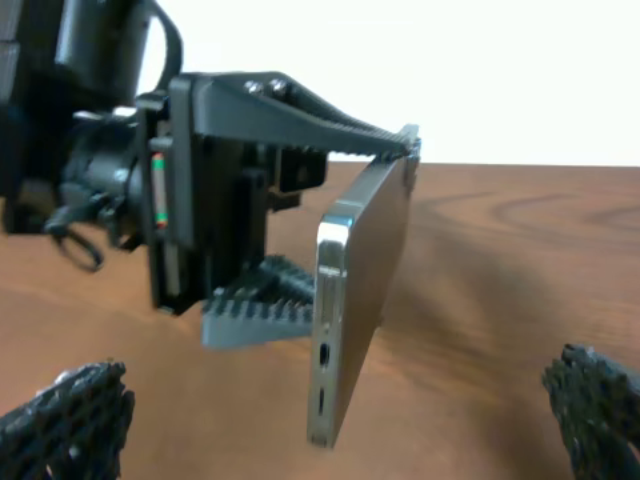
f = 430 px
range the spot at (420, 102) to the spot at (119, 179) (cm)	47.9
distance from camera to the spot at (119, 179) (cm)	18.1
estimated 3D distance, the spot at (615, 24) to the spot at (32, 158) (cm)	52.8
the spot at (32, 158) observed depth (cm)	19.6
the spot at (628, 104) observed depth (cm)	47.7
